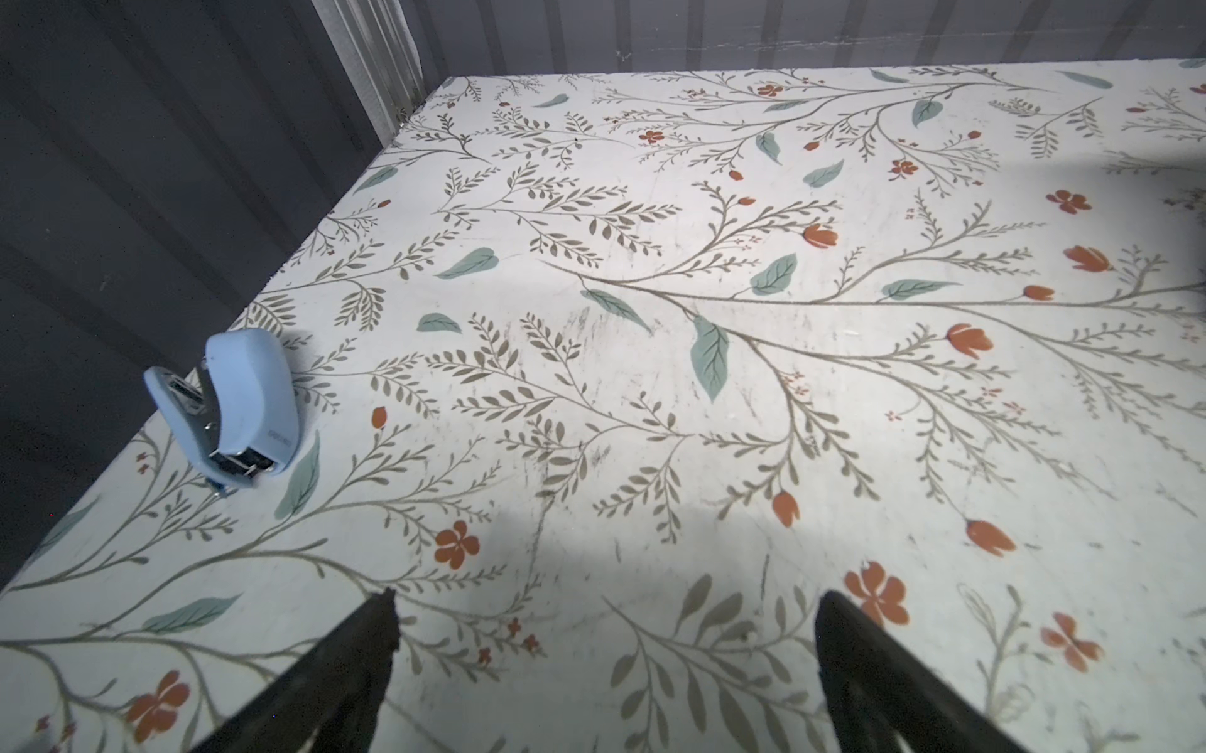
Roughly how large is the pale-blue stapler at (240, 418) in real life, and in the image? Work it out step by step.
True size ~ 5.1 cm
Endpoints: (205, 349), (268, 472)
Size in the image = sqrt((268 - 205)**2 + (472 - 349)**2) = 138 px
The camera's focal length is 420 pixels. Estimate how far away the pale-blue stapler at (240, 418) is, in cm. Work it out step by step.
Depth = focal length * true size / size in the image = 420 * 5.1 / 138 = 15.5 cm
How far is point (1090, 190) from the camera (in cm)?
20.1
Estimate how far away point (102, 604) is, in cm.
14.0
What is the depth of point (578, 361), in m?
0.176
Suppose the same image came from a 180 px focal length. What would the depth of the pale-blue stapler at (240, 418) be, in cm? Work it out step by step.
Depth = focal length * true size / size in the image = 180 * 5.1 / 138 = 6.7 cm
